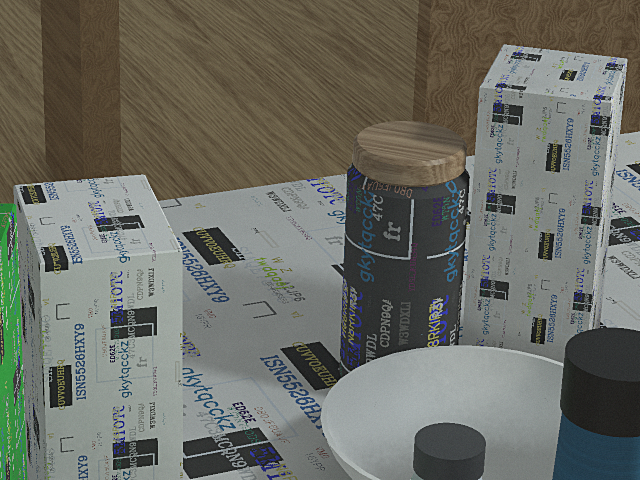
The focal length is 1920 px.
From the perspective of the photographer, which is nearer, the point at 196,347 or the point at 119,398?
the point at 119,398

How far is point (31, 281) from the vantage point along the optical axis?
0.899 metres

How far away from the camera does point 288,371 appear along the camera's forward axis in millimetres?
1116

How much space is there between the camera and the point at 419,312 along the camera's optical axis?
1054 mm

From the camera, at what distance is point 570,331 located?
3.482 ft

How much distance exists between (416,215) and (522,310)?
0.088 meters

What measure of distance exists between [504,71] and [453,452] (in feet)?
0.992

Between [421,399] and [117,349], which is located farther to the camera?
[421,399]

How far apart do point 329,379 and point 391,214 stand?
0.420ft

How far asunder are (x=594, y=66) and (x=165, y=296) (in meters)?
0.300

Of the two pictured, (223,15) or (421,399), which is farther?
(223,15)

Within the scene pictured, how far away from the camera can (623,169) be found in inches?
55.29

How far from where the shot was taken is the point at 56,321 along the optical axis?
2.870 feet

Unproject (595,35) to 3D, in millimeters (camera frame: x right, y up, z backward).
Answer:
(430, 319, -3001)

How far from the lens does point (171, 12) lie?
402.2 cm

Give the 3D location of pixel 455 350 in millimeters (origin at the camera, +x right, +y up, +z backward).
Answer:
(75, -61, -1062)

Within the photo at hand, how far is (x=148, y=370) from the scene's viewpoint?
89.9 cm
